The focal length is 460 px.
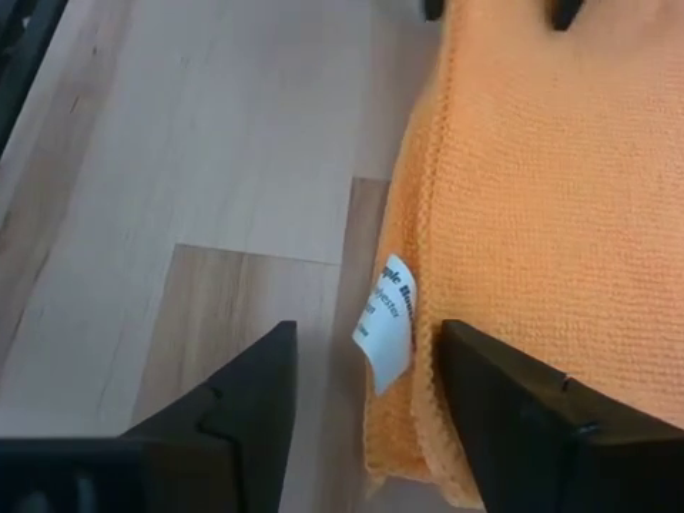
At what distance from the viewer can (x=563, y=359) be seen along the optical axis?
4.12 inches

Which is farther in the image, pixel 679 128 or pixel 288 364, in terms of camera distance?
pixel 679 128

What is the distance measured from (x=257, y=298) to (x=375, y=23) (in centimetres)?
9.0

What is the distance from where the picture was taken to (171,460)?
3.8 centimetres

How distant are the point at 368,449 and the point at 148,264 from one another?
0.066 meters

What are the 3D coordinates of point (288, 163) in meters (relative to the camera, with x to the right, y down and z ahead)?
(-0.014, -0.024, 0.119)

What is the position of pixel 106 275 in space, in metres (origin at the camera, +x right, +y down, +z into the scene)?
(-0.057, 0.005, 0.108)

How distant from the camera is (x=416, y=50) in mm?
133

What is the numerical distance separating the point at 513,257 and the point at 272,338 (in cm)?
6.0

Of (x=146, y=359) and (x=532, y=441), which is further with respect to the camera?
(x=146, y=359)

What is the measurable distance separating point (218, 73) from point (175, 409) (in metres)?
0.098

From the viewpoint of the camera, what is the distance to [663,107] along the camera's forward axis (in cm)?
13.2

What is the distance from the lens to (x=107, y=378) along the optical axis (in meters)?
0.101

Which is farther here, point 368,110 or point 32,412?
point 368,110

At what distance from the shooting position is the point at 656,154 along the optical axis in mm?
127

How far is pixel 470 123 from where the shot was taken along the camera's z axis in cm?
12.0

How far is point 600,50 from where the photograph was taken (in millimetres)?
135

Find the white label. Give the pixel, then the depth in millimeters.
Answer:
[388, 327], 97 millimeters
